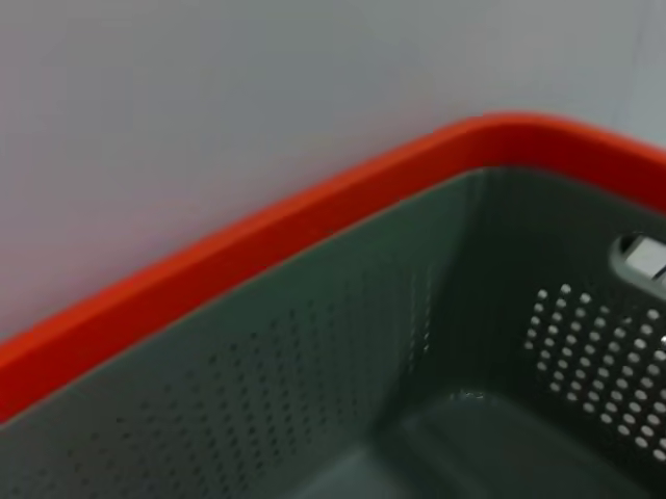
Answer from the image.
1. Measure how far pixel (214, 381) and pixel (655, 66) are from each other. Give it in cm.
~34 cm
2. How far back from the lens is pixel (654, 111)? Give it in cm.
Roughly 44 cm from the viewpoint.
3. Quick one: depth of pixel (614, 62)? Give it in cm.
It's about 37 cm away.
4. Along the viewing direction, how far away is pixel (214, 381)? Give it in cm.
Estimated at 26 cm.
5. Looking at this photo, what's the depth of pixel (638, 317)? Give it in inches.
Pixel (638, 317) sits about 12 in away.
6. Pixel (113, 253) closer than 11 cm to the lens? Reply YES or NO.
NO
